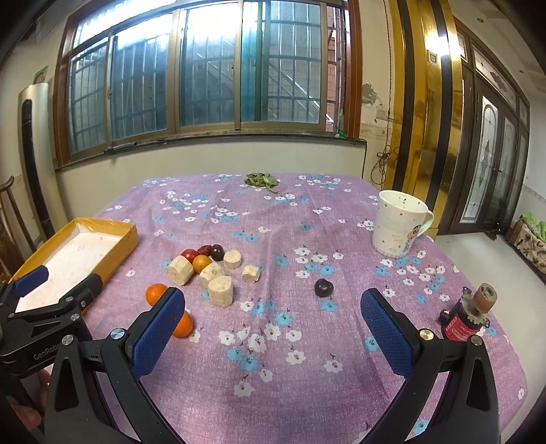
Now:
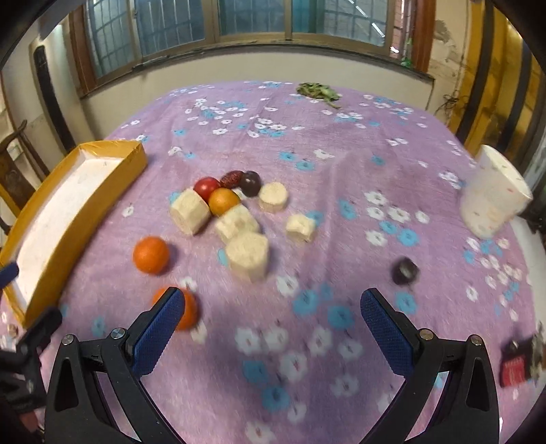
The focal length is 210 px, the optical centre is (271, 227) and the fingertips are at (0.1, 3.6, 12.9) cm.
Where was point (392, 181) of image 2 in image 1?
[315, 238]
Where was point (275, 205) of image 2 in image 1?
[234, 263]
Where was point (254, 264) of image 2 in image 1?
[225, 291]
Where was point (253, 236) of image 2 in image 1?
[223, 277]
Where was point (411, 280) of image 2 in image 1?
[330, 293]
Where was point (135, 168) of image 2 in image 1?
[131, 243]
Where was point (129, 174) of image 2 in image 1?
[128, 247]
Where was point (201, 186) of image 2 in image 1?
[186, 254]
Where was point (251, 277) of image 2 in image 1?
[224, 300]
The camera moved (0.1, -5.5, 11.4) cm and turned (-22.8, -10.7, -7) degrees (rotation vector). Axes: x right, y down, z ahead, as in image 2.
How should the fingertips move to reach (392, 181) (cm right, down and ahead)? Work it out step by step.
Same point in image 1: (315, 238)
Lens distortion: too large to triangulate
Depth ≈ 24.1 cm
Right of the camera ≈ 16.1 cm
Down from the camera ≈ -6.2 cm
From the fingertips = (right, down, depth) − fingertips = (16.1, -6.2, 24.1) − (0.1, 3.6, 12.9) = (16.0, -9.8, 11.2) cm
Between the fingers? no
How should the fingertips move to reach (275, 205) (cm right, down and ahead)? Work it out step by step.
Same point in image 1: (234, 263)
Lens distortion: small
Corrected for the turn = (234, 263) rotated by (22.8, 10.7, 7) degrees = (275, 176)
Disparity in y = 176 − 205 = -29 px
Pixels from centre = 176 − 227 = -51 px
Depth = (focal length × move down − pixels from centre × move ahead) ÷ disparity = (210 × (-5.5) − (-51) × 11.4) ÷ (-29) = (-1155 − (-581.4)) ÷ (-29) = -573.6 ÷ (-29) = 19.8 cm
Right of the camera = (x − centre x) × depth ÷ focal length = (275 − 271) × 19.8 ÷ 210 = 0.4 cm
Down from the camera = (y − centre y) × depth ÷ focal length = (205 − 227) × 19.8 ÷ 210 = -2.1 cm
From the fingertips = (right, down, depth) − fingertips = (0.4, -2.1, 19.8) − (0.1, 3.6, 12.9) = (0.3, -5.7, 6.9) cm
Between the fingers? no
